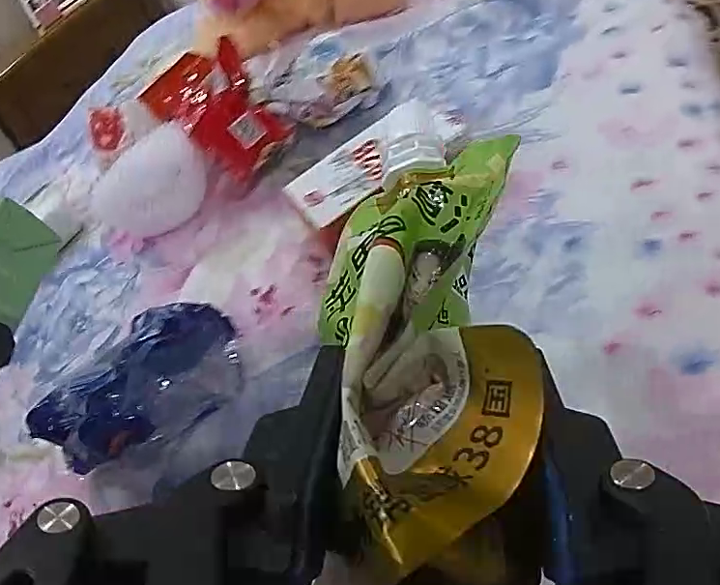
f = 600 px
<question>Can you tell me whether the spot at pixel (713,317) or the spot at pixel (494,545) is closer to the camera?</question>
<answer>the spot at pixel (494,545)</answer>
<question>Out of the spot at pixel (177,426) and the spot at pixel (321,181), which one is the farther away?</question>
<answer>the spot at pixel (321,181)</answer>
<question>What's the length of the vector from the spot at pixel (177,426) to the spot at pixel (713,317)? A rough figure will do.</question>
<answer>8 in</answer>
<question>What's the camera's distance to the spot at pixel (176,399)? A rough figure will do.</question>
<answer>9 in</answer>
<question>Let me know whether the spot at pixel (607,202) is farther from the camera than 20 in.</question>
<answer>no</answer>
<question>Find the distance between the spot at pixel (129,482) and the camera. A rough figure will do.</question>
<answer>10 in</answer>
